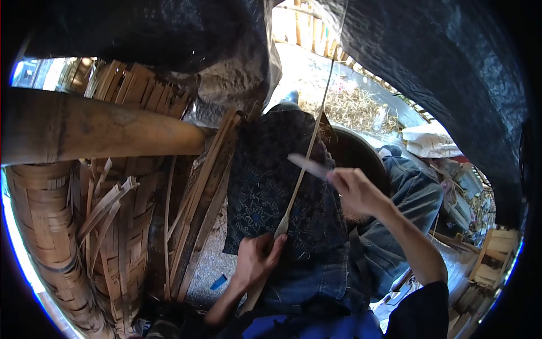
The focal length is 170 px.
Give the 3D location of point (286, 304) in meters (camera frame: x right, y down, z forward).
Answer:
(0.035, 0.270, 0.247)

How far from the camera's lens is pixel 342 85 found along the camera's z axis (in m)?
0.92

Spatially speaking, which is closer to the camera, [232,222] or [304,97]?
[232,222]

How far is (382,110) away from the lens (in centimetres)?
90.0

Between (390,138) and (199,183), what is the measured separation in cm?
111.1

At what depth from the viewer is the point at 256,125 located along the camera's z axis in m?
0.39

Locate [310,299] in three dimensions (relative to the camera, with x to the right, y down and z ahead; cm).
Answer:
(7.7, 24.9, 23.5)

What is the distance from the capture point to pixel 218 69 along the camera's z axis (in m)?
0.53

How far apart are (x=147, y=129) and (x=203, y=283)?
567 millimetres

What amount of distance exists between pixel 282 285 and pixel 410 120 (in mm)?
1213

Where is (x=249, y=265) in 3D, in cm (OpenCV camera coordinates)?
(-3.1, 18.3, 26.7)

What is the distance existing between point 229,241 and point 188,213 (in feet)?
0.68

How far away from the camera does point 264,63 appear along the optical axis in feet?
1.34

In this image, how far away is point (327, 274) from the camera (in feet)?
0.86

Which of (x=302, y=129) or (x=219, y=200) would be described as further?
(x=219, y=200)

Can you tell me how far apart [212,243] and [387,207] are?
0.49 meters

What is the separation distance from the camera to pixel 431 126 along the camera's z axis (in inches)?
26.61

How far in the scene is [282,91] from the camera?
39.22 inches

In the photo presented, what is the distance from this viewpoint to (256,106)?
16.98 inches

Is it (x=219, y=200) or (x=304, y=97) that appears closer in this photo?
(x=219, y=200)

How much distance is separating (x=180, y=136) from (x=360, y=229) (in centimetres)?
49.0

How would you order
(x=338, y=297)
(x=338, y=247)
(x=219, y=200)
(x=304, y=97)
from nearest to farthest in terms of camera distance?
(x=338, y=297), (x=338, y=247), (x=219, y=200), (x=304, y=97)

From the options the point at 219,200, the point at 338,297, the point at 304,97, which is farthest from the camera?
the point at 304,97
